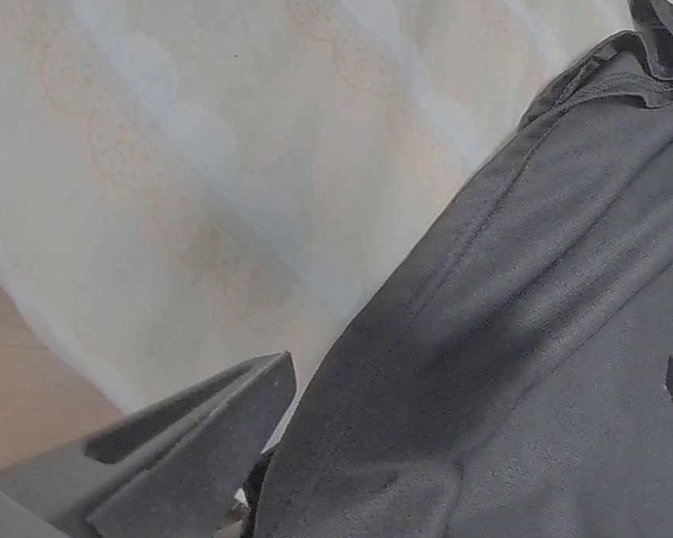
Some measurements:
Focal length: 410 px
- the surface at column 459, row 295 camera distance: 14.3 cm
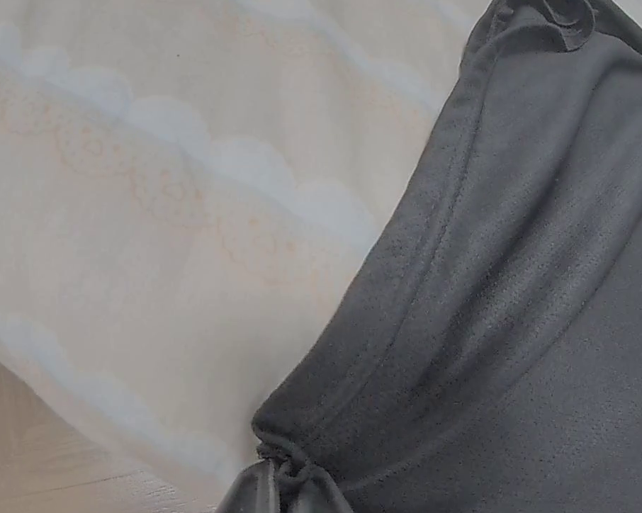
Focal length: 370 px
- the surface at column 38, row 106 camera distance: 9.2 cm
